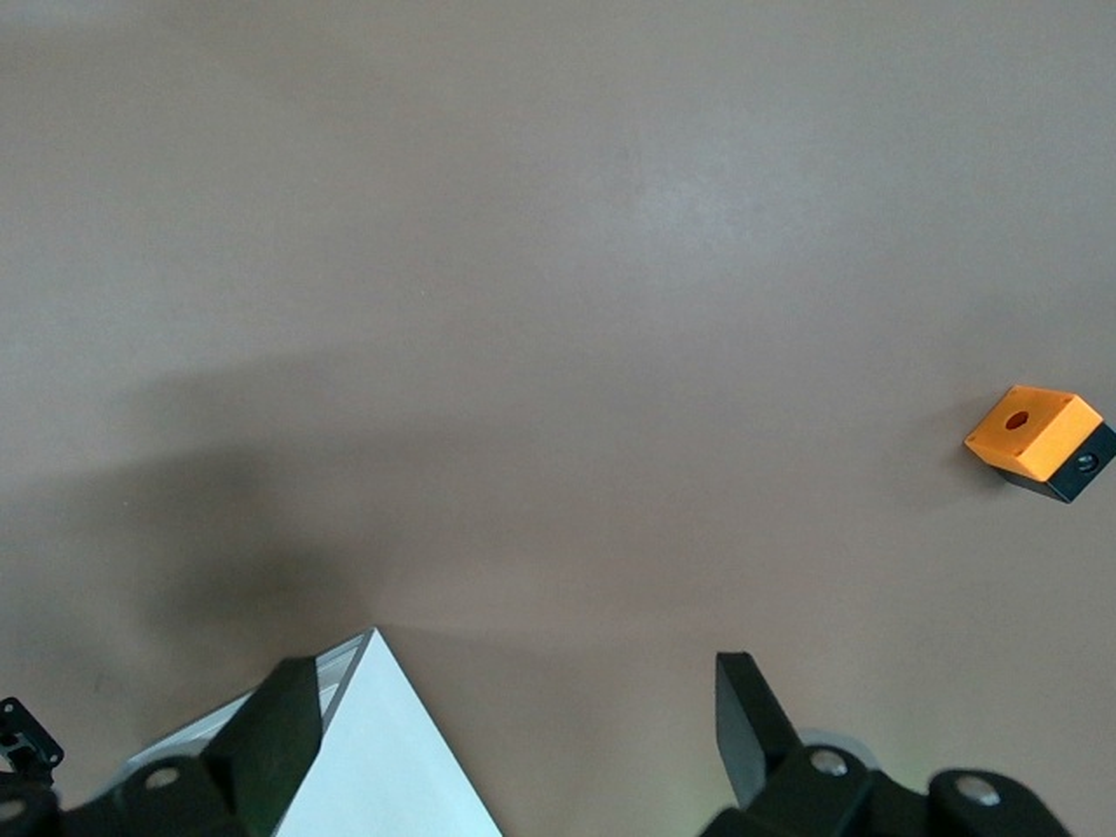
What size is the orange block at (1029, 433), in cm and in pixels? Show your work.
Real size ≈ 8.3 cm
Edges: (999, 468), (1068, 392)
Apparent size = √((1068 − 999)² + (468 − 392)²) = 103 px
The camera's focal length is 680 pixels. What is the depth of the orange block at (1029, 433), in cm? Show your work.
Distance = focal length × real size / apparent size = 680 × 8.3 / 103 = 54.8 cm
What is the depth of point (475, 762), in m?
0.673
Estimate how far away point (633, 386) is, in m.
0.616
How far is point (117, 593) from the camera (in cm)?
62.9
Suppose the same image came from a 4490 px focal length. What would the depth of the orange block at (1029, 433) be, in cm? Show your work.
Distance = focal length × real size / apparent size = 4490 × 8.3 / 103 = 361.8 cm
